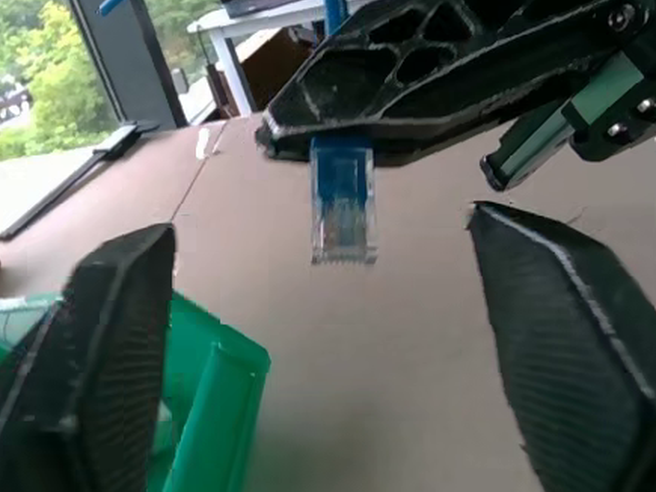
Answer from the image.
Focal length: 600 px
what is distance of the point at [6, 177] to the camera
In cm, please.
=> 68.1 cm
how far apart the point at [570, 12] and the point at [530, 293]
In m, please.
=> 0.052 m
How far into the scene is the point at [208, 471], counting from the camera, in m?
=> 0.225 m
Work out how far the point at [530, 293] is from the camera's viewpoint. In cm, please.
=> 8.7 cm
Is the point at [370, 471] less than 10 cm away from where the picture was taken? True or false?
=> false
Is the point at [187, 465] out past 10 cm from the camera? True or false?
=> true
